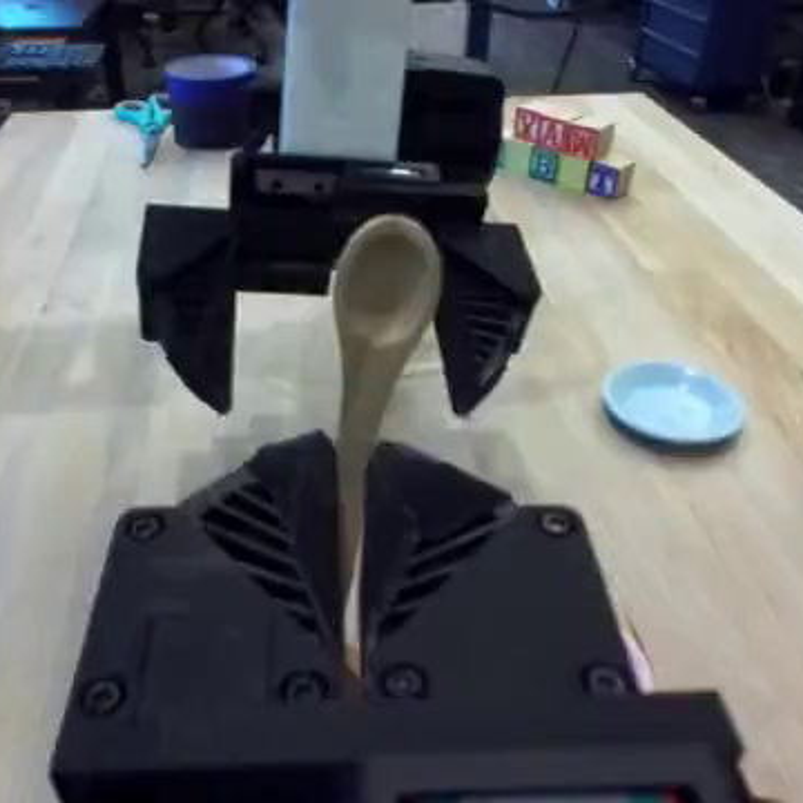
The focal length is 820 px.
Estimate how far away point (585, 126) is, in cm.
73.7
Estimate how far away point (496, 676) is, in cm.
11.1
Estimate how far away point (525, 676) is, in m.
0.11
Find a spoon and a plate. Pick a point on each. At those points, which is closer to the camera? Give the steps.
Spoon: at (389, 264), depth ≈ 20.6 cm
Plate: at (672, 402), depth ≈ 48.7 cm
Compare the depths: 20.6 < 48.7
Closer: spoon
